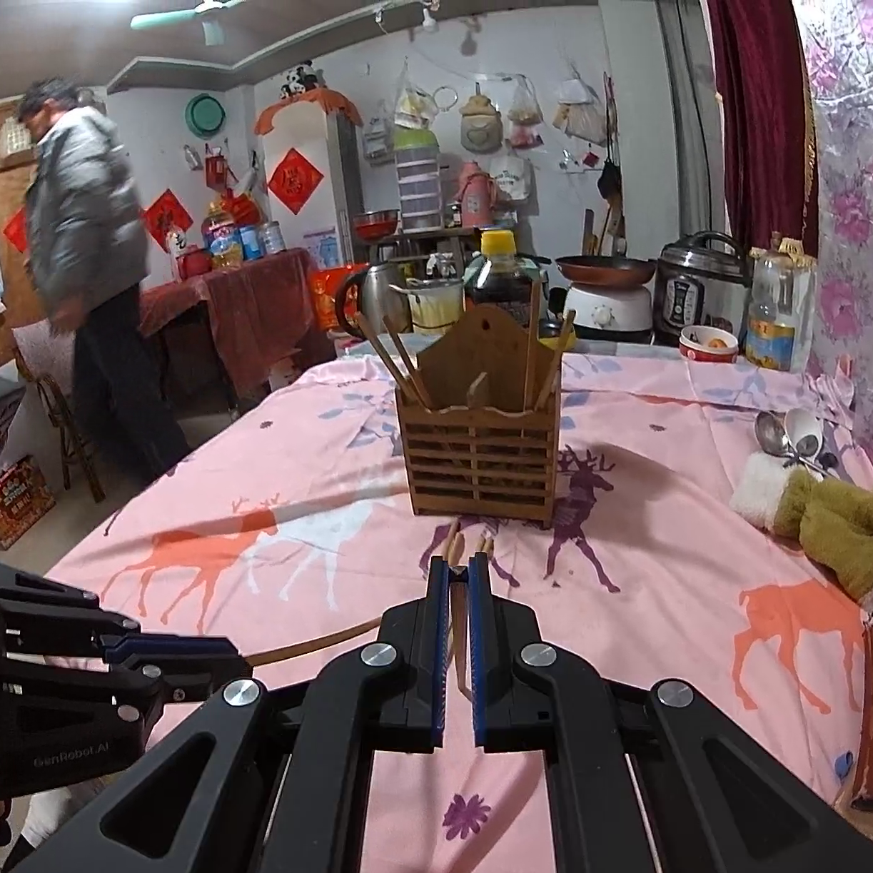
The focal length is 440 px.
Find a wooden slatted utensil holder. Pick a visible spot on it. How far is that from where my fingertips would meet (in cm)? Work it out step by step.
Where the fingertips would meet: at (463, 578), depth ≈ 12.9 cm
Wooden slatted utensil holder: at (481, 452), depth ≈ 40.3 cm
Ahead = object depth - fingertip depth = 40.3 - 12.9 = 27.4 cm
Right of the fingertips ≈ 1.8 cm
Down from the fingertips ≈ -4.1 cm
Straight-line distance = √(ahead² + right² + down²) = √(27.4² + 1.8² + (-4.1)²) = 27.8 cm
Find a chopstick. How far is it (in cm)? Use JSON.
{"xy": [552, 372], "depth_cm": 35.2}
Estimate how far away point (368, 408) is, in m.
0.691
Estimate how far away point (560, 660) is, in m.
0.077
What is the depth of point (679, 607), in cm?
30.7
